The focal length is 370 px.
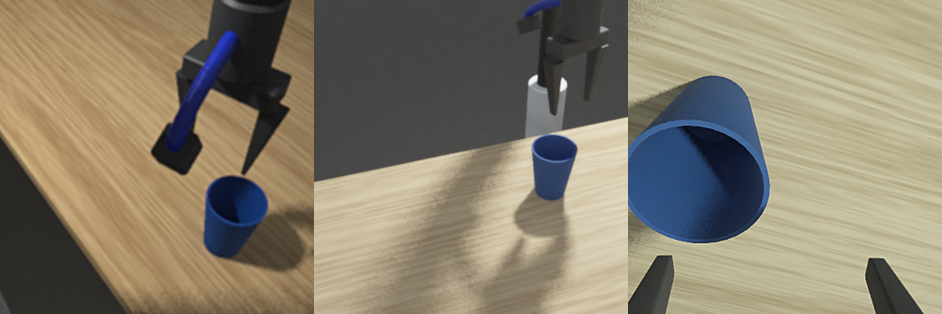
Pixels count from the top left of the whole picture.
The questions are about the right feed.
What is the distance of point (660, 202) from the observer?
0.698 ft

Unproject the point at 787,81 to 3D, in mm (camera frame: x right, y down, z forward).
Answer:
(2, -54, 266)

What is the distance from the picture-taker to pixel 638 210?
194mm

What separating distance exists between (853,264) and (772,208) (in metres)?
0.104

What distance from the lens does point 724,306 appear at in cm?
38.6

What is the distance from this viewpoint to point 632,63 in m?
0.251

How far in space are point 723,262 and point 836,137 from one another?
165mm

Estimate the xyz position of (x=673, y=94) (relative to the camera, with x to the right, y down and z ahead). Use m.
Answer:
(-0.081, -0.045, 0.265)

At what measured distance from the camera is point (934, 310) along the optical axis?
404 millimetres

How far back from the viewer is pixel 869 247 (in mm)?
353

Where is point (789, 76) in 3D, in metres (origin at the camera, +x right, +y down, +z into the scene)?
(0.002, -0.057, 0.264)

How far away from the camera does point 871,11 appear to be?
0.245 meters

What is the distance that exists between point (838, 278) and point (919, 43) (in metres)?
0.230

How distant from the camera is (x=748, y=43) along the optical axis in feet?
0.821

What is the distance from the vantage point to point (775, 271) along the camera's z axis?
363mm
